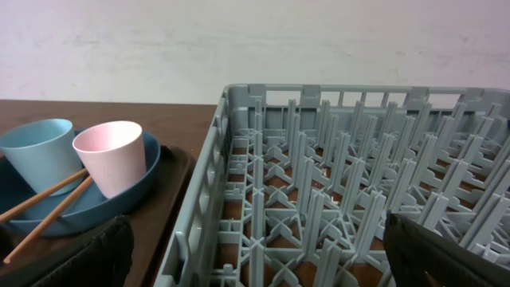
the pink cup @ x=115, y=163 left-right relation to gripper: Left
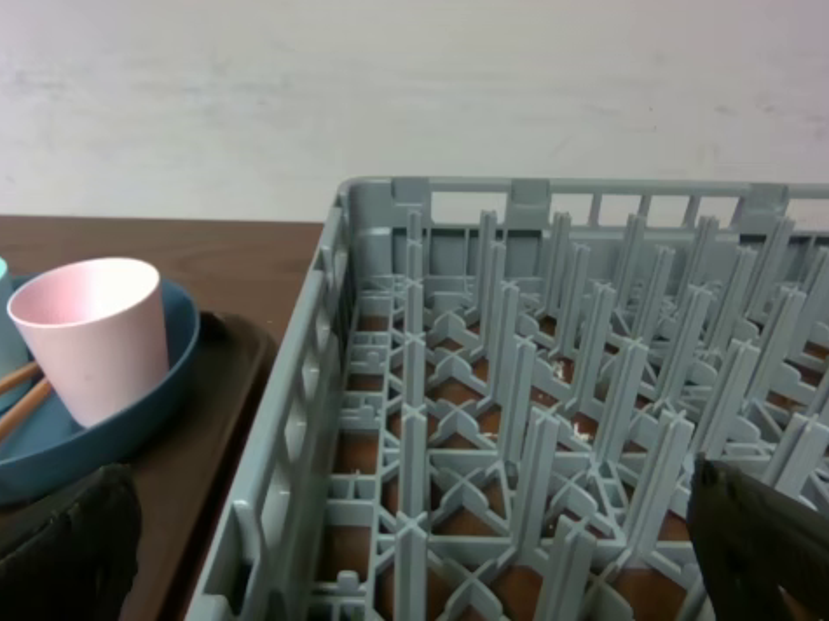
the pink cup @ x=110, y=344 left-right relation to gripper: Left
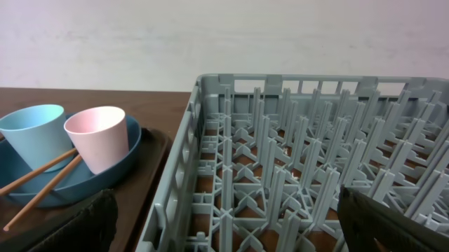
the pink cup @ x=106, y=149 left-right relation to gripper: Left
